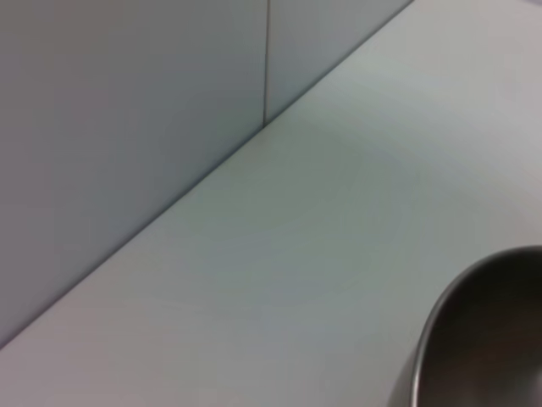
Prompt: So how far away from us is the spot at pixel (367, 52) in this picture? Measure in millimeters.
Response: 561

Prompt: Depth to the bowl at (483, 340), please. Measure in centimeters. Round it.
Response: 27

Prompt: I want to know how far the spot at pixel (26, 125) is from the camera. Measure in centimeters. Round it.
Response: 26

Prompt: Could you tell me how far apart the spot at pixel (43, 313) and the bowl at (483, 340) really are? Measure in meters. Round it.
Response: 0.26

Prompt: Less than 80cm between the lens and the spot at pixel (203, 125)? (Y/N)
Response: Y

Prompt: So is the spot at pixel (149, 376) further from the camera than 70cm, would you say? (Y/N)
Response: N

